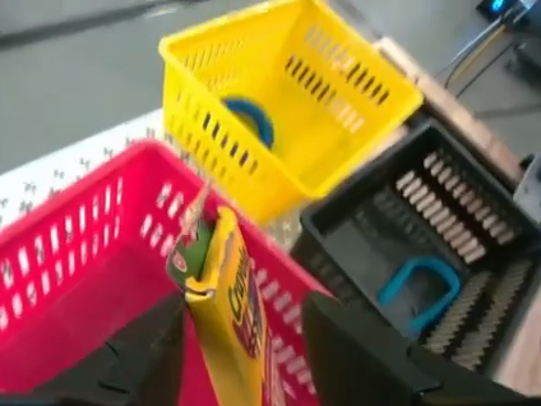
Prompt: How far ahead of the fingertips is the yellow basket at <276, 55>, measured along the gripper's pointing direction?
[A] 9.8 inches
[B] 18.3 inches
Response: A

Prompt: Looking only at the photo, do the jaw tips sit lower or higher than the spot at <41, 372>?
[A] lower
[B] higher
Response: B

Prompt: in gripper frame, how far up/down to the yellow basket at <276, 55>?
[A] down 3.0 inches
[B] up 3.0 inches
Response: B

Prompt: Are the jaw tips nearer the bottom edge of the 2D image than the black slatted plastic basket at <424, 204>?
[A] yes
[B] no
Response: A

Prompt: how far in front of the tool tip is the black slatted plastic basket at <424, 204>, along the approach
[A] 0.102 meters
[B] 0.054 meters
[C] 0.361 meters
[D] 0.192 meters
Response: D

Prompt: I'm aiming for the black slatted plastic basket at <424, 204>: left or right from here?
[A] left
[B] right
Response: B

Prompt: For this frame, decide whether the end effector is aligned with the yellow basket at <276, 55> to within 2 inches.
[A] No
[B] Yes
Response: A

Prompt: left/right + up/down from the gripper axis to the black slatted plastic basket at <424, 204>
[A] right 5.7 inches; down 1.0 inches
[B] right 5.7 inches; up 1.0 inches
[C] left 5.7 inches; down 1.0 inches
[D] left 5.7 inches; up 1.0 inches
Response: A

